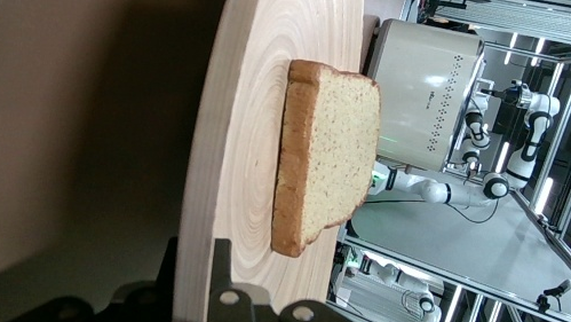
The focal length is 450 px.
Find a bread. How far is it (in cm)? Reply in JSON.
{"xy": [332, 148], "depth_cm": 26.4}
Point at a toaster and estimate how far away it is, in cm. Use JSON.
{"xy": [425, 97], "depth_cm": 75.4}
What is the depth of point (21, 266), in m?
0.121
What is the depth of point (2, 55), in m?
0.098
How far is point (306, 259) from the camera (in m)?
0.309
